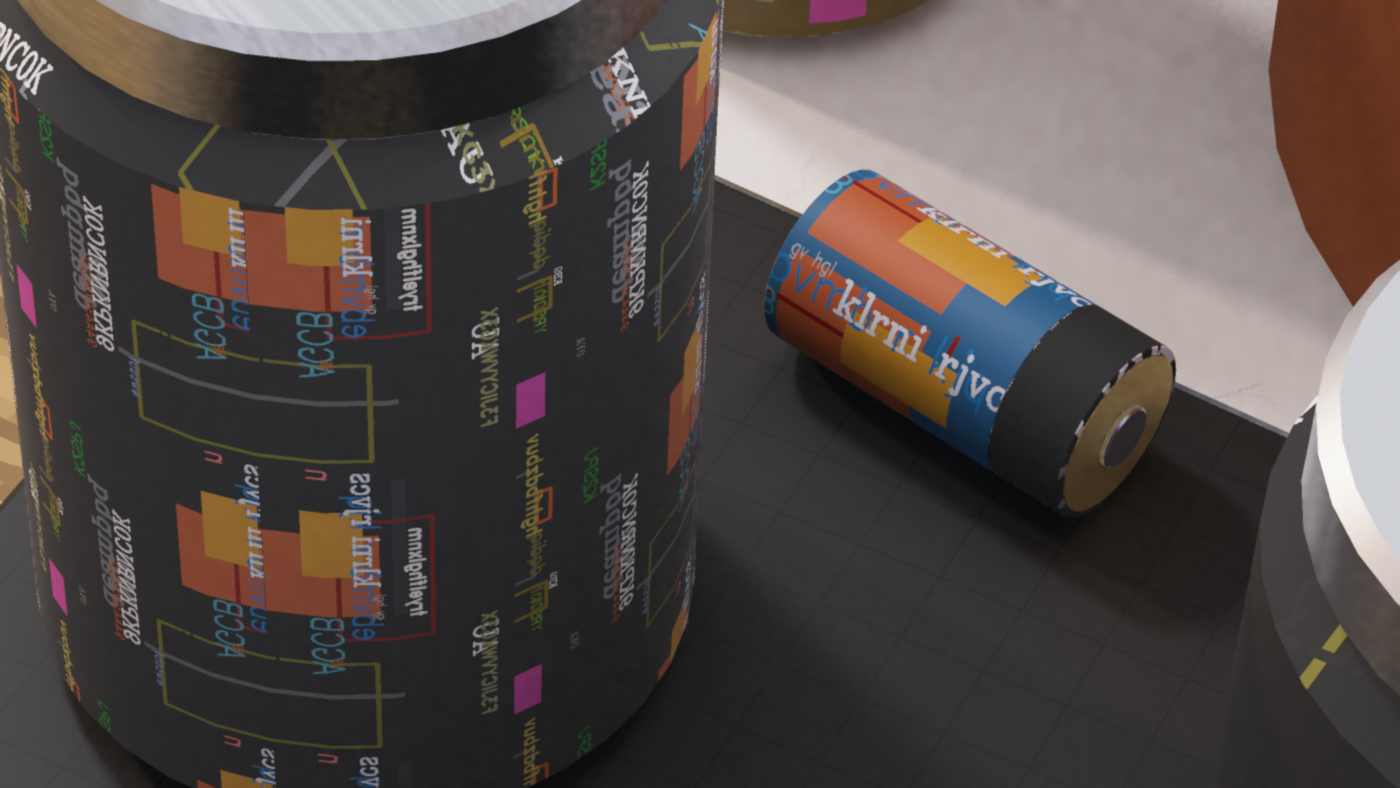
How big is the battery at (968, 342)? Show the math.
True size ≈ 5.5 cm
Endpoints: (788, 235), (1146, 449)
Size in the image = sqrt((1146 - 788)^2 + (449 - 235)^2) = 417 px
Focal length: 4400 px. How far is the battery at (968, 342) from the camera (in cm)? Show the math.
Depth = focal length * true size / size in the image = 4400 * 5.5 / 417 = 58.0 cm
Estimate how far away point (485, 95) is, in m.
0.459
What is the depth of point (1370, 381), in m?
0.433
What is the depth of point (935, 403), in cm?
57.7
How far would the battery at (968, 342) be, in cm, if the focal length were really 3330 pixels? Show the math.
Depth = focal length * true size / size in the image = 3330 * 5.5 / 417 = 43.9 cm
